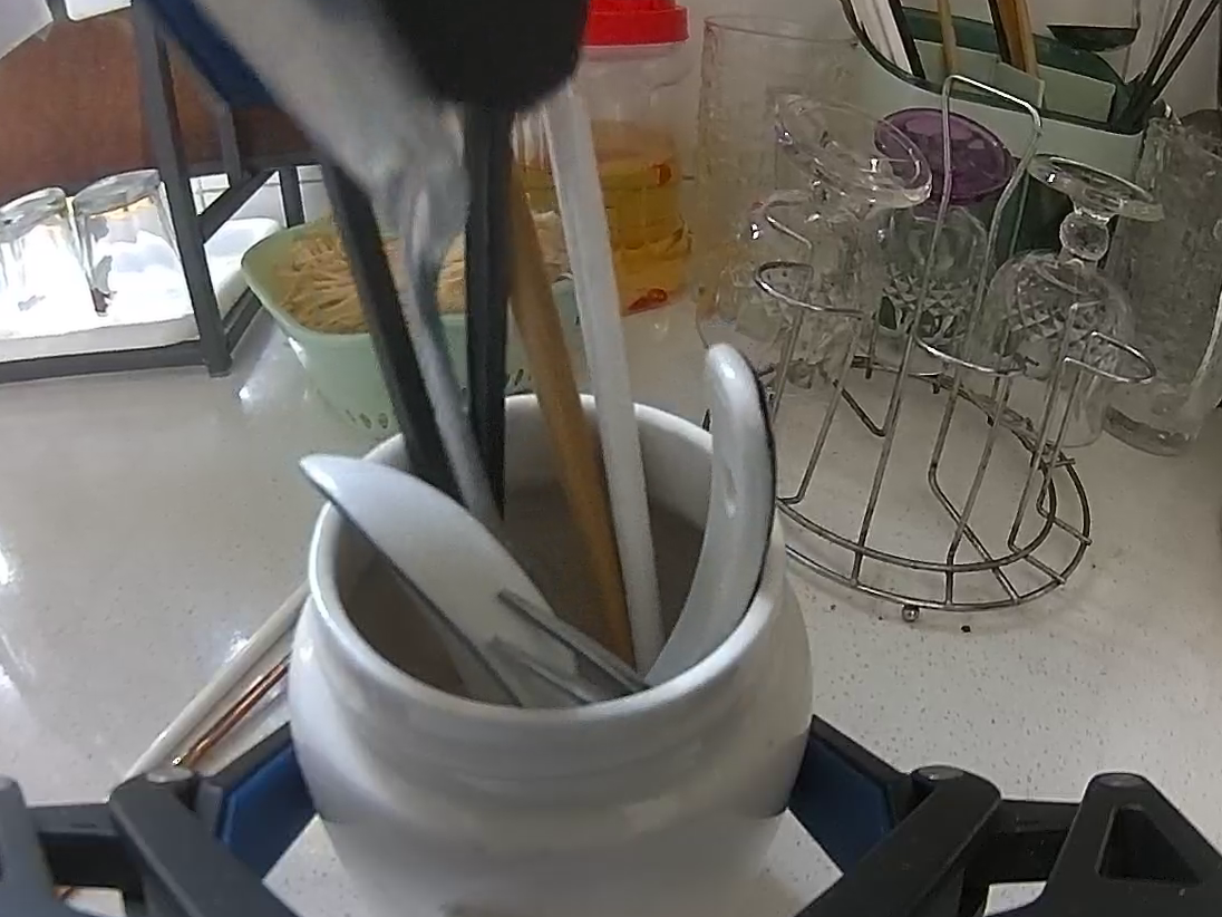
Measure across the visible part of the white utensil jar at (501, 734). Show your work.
Real size ≈ 6.5 cm
Edges: (293, 726), (803, 747)
Apparent size = √((803 - 293)² + (747 - 726)²) = 510 px
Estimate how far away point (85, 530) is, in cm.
30.7
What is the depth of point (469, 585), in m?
0.093
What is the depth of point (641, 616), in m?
0.106
